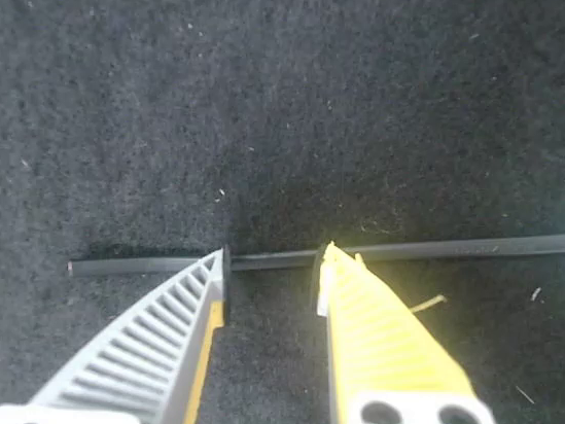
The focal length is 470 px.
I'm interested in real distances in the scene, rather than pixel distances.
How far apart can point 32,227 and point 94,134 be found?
0.031m

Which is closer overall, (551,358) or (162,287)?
(162,287)

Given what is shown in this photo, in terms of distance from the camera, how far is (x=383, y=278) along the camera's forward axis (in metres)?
0.129

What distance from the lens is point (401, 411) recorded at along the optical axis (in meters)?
0.071

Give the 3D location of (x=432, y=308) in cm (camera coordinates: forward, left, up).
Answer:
(13.2, -4.2, -2.7)

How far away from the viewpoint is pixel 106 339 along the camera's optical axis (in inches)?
3.74

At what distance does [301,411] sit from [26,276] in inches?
3.40

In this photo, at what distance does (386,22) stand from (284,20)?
24 millimetres

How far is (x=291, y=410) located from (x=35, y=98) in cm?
11.0

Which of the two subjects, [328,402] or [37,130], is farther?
[328,402]

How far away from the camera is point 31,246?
0.410ft

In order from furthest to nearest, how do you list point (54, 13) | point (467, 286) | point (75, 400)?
point (467, 286) > point (54, 13) > point (75, 400)

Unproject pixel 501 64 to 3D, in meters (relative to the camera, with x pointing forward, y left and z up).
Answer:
(0.114, -0.053, 0.036)

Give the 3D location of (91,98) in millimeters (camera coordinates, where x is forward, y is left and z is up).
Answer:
(115, 48, 28)

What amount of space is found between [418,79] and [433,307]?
6.2 centimetres

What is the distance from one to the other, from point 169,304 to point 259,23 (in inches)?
2.73

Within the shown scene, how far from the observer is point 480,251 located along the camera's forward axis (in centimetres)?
12.7

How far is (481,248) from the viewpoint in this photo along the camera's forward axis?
0.416 feet

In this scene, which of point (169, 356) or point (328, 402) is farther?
point (328, 402)

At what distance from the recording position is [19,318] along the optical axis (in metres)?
0.131

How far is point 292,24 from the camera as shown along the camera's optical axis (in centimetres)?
11.1

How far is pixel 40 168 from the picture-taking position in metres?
0.120

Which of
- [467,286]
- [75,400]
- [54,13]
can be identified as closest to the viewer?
[75,400]
